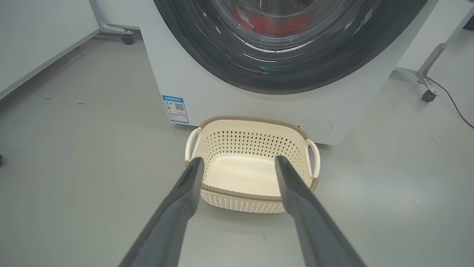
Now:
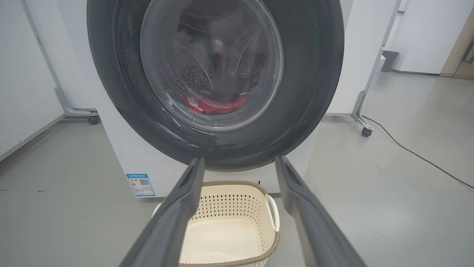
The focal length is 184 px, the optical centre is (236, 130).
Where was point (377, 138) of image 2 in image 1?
[440, 105]
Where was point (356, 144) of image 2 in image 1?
[414, 109]
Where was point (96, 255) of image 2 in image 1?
[132, 167]
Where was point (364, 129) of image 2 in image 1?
[427, 92]
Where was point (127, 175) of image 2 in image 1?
[163, 97]
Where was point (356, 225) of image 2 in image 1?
[393, 190]
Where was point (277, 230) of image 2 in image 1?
[315, 176]
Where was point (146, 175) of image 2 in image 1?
[181, 100]
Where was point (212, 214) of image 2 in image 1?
[243, 150]
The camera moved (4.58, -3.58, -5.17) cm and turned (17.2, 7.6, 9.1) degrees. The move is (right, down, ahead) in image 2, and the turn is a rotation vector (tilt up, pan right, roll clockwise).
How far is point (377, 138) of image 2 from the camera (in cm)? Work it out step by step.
In image 1: (440, 105)
Lens distortion: too large to triangulate
Depth by eye: about 101.4 cm
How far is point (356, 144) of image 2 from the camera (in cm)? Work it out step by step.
In image 1: (414, 109)
Lens distortion: too large to triangulate
Depth by eye: about 95.2 cm
